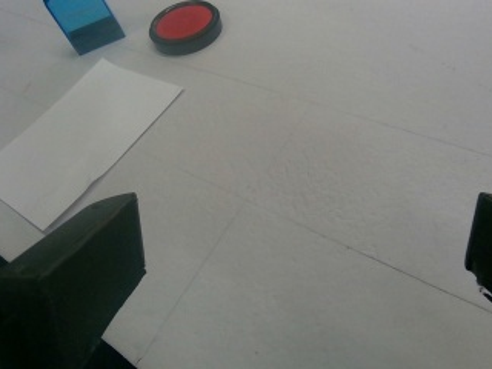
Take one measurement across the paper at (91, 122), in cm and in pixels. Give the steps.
Real size ≈ 14.5 cm
Opposite edges: (8, 203), (141, 75)
Size in the image = sqrt((141 - 8)^2 + (203 - 75)^2) = 185 px
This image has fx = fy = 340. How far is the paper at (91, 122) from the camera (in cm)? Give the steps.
Depth = focal length * real size / size in the image = 340 * 14.5 / 185 = 26.6 cm
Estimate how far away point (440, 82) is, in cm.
24.1
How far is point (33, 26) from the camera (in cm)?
37.6
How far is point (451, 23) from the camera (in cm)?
27.3
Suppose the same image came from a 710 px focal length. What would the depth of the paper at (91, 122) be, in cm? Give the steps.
Depth = focal length * real size / size in the image = 710 * 14.5 / 185 = 55.6 cm
